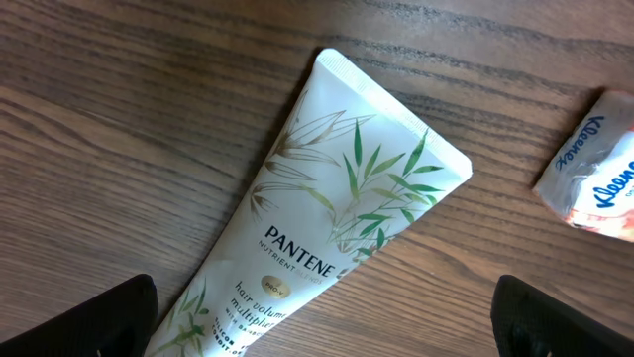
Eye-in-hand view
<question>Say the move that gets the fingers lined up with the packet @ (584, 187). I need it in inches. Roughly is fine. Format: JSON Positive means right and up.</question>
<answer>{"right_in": 4, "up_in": 1}</answer>
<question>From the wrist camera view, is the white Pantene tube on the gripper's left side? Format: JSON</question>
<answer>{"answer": false}</answer>
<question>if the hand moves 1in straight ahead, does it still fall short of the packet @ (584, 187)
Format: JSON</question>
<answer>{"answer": true}</answer>
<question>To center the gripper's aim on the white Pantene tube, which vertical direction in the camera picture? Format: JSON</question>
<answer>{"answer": "up"}</answer>
